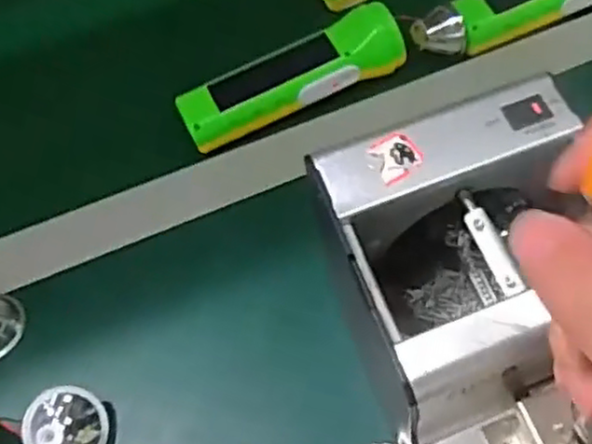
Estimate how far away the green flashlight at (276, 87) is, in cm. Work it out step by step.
Endpoints: (188, 133), (399, 27)
True span ≈ 16.8 cm
Span in pixels = √((399 - 188)² + (133 - 27)²) = 236 px
Focal length ≈ 720 px
Distance = focal length × true span / span in pixels = 720 × 16.8 / 236 = 51.3 cm
